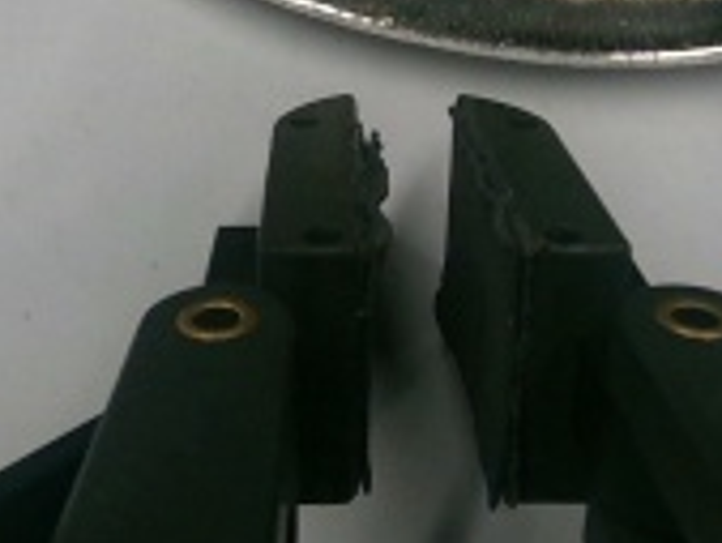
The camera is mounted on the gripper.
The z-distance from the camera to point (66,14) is 0.132 m.
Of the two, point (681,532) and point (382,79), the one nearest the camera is point (681,532).
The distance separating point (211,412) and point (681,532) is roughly 0.035 m.
